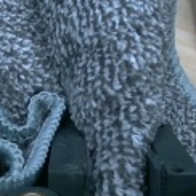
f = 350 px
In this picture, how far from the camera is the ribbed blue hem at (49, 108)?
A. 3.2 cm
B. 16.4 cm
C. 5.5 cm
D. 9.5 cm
D. 9.5 cm
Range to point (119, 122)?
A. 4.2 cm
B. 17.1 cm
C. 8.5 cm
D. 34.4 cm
C. 8.5 cm
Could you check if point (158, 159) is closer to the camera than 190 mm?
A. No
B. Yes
B. Yes
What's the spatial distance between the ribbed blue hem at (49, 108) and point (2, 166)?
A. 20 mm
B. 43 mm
A. 20 mm
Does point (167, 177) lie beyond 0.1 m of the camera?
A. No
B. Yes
A. No
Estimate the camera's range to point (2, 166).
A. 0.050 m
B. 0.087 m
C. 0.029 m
B. 0.087 m
